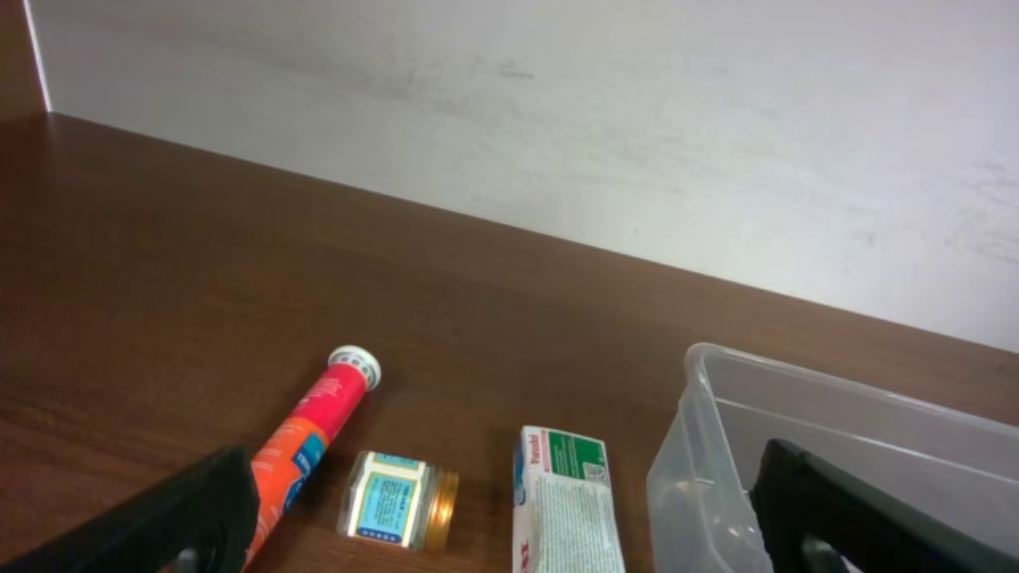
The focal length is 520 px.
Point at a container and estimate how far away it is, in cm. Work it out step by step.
Pixel: (402, 491)
Endpoints: (346, 490), (450, 513)
Size in pixels = √((450 − 346)² + (513 − 490)²) = 107 px
True size ≈ 4.9 cm
Distance from the camera = focal length × true size ÷ size in pixels = 520 × 4.9 ÷ 107 = 23.8 cm
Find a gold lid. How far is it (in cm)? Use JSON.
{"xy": [440, 511], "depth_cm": 23.9}
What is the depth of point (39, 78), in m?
0.58
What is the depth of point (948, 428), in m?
0.29
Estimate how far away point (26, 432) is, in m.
0.26
